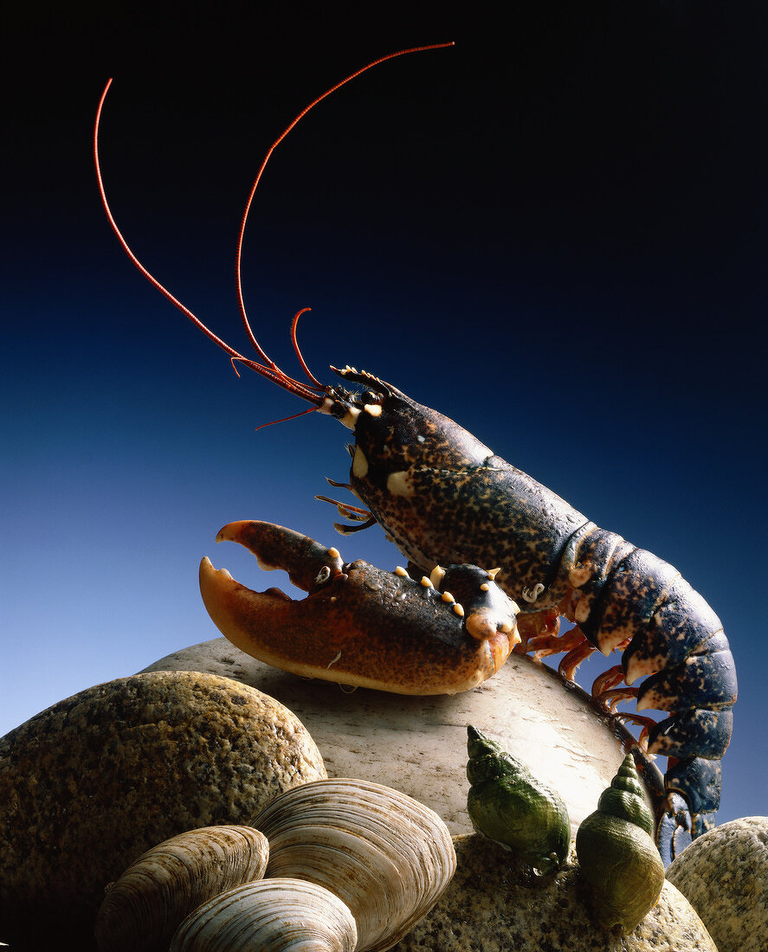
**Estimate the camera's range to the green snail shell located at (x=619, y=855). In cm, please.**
Its depth is about 35.2 centimeters.

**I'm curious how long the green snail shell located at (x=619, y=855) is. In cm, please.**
6.8 centimeters, roughly.

